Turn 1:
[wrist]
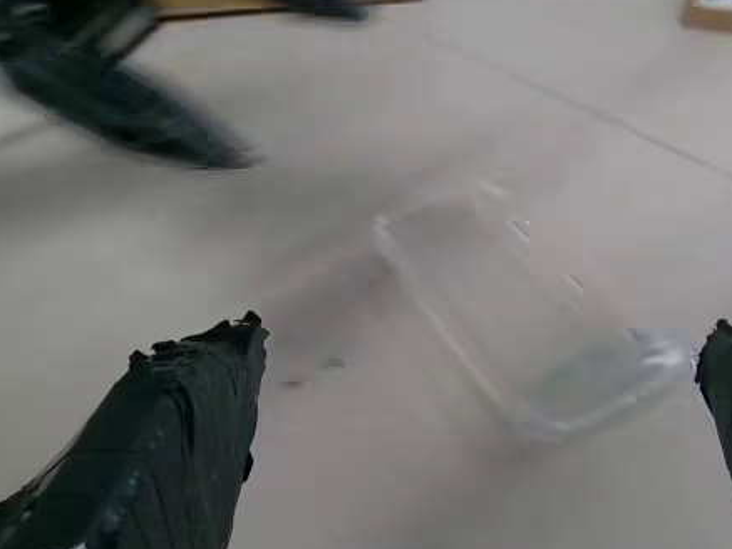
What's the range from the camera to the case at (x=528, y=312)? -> 229mm
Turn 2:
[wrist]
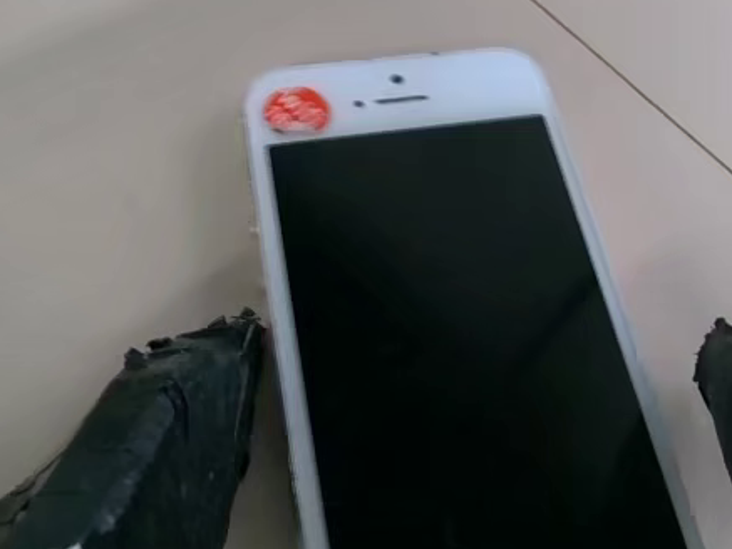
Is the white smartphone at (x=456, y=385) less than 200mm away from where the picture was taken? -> yes
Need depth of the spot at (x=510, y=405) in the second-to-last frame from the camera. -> 202mm
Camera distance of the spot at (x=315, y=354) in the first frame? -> 223mm
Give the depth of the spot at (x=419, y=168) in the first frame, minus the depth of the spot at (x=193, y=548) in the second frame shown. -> 226mm
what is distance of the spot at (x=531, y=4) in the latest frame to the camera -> 152mm
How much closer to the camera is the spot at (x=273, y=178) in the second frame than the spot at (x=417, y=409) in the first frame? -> 91mm
